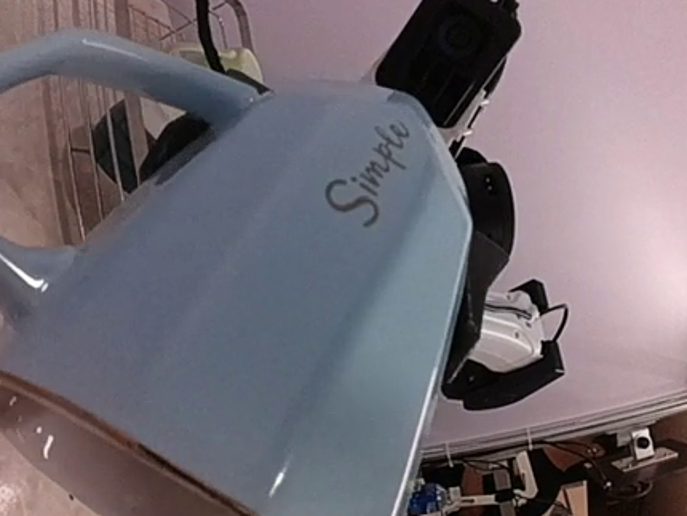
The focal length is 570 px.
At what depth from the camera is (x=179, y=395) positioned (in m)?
0.065

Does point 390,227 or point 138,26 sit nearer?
point 390,227

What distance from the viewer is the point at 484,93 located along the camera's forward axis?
19.8 cm

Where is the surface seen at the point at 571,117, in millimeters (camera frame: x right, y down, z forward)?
(335, -211, 774)

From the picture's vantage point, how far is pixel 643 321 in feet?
2.838

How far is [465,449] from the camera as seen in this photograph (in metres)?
0.990

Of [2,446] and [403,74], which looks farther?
[2,446]

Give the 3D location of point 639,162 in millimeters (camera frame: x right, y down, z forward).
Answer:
(453, -151, 779)

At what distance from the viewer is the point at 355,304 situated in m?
0.085

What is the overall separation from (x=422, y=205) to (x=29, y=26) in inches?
19.19

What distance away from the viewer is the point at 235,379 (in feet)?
0.227

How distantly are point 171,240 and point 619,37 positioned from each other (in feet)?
2.740

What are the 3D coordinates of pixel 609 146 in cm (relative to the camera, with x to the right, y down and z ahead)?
(39.9, -17.2, 77.8)

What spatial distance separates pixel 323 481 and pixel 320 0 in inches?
31.86

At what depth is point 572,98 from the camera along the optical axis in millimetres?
764

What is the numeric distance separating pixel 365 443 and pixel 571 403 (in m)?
0.978

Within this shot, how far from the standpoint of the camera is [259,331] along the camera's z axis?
75 millimetres

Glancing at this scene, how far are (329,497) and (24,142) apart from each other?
0.454 m

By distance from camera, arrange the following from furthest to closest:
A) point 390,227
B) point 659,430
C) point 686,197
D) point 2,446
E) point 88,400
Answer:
point 659,430, point 686,197, point 2,446, point 390,227, point 88,400

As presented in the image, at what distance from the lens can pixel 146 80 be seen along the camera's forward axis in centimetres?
10.5

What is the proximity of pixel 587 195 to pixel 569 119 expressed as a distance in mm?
123

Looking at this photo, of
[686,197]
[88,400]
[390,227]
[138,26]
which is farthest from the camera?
[686,197]

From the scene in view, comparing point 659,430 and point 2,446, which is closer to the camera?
point 2,446
